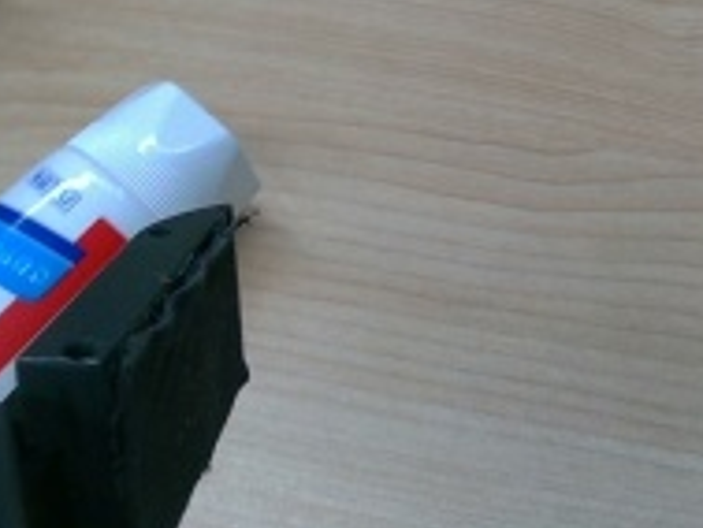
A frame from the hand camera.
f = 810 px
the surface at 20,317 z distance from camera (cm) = 16.2
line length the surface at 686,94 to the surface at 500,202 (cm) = 6.2
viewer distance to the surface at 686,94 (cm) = 20.7
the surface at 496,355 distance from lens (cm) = 17.4
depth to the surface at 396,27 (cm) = 23.9
